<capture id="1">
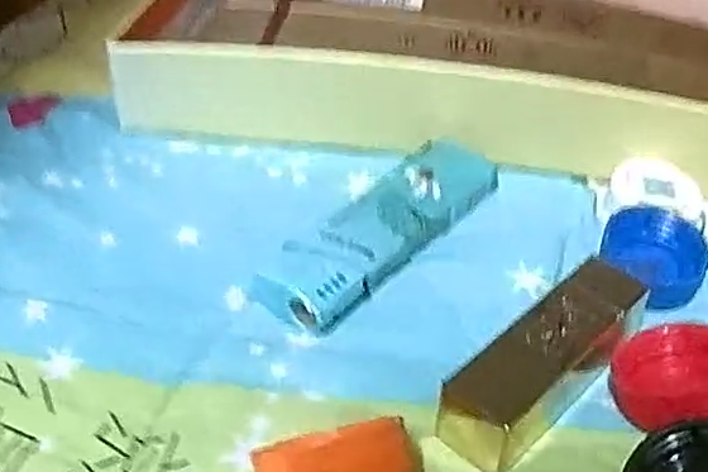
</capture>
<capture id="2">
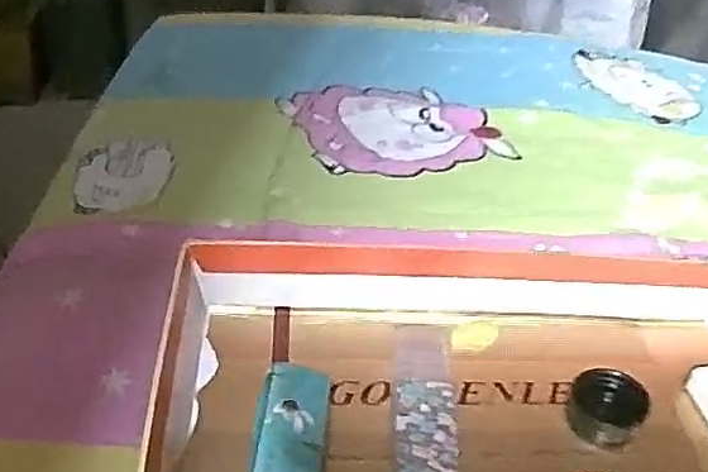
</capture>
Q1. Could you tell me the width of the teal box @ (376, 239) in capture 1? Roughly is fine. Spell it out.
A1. two centimetres

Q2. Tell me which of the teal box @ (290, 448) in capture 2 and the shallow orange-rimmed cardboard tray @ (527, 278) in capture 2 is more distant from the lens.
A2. the shallow orange-rimmed cardboard tray

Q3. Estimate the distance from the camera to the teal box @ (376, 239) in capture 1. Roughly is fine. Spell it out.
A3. twenty centimetres

